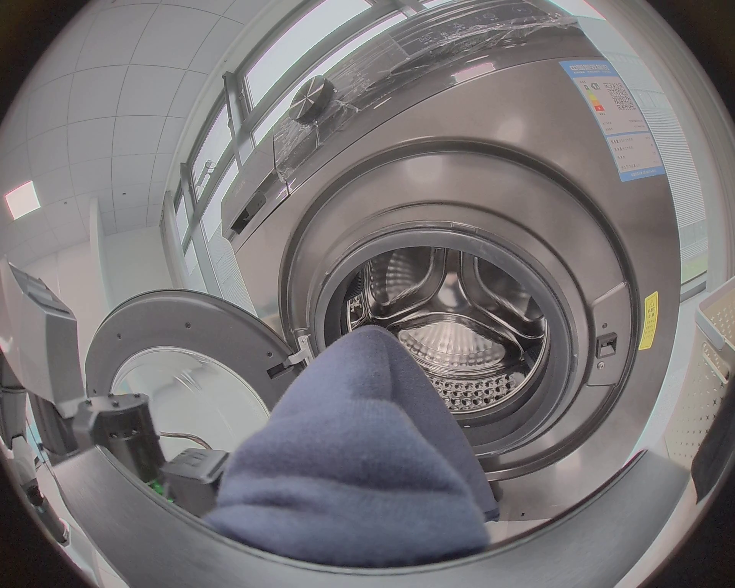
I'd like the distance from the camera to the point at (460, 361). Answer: The depth is 488 mm.
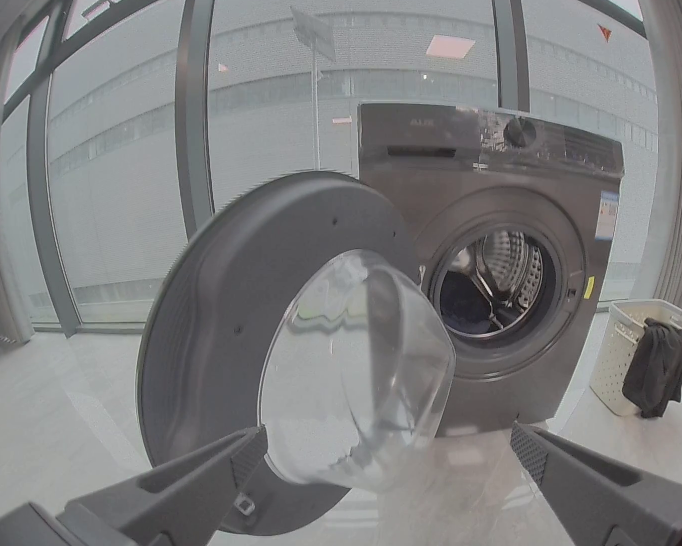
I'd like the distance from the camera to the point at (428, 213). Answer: The depth is 453 mm.
